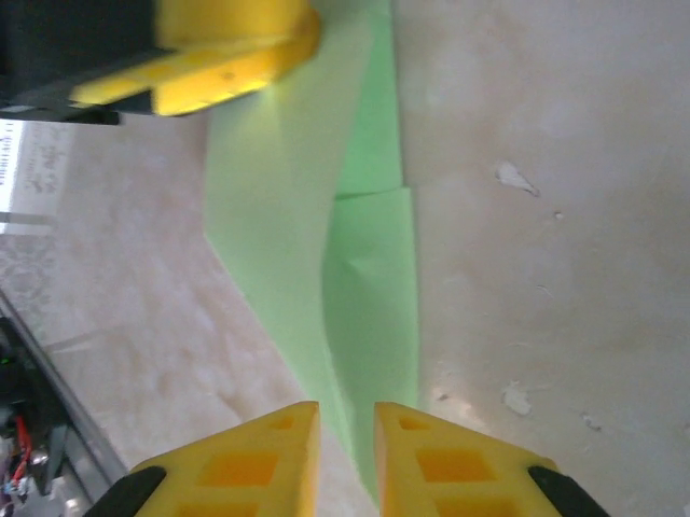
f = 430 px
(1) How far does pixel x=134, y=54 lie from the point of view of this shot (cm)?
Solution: 9.0 cm
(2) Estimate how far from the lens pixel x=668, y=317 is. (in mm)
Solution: 84 mm
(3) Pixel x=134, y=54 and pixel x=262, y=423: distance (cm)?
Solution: 8.1 cm
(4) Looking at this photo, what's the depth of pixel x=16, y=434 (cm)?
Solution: 34.6 cm
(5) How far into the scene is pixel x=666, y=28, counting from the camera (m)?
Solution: 0.085 m
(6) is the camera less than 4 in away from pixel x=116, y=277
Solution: no
